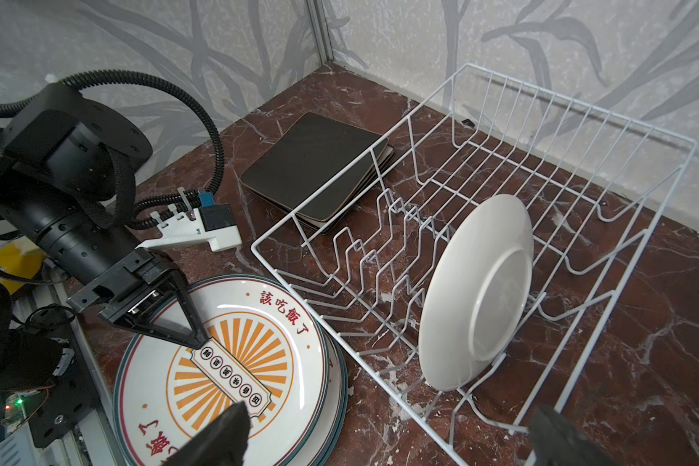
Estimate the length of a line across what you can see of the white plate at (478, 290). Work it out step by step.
Actual size: about 18.4 cm
Opposite edges: (442, 389), (513, 196)
Size in the image = sqrt((513 - 442)^2 + (389 - 196)^2) = 206 px
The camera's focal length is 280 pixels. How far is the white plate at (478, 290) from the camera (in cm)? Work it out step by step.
Distance = focal length * actual size / size in the image = 280 * 18.4 / 206 = 25.0 cm
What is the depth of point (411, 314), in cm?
39.4
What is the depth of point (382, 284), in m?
0.420
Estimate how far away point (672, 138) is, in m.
0.407
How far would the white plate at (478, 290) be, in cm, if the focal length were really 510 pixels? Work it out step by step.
Distance = focal length * actual size / size in the image = 510 * 18.4 / 206 = 45.6 cm
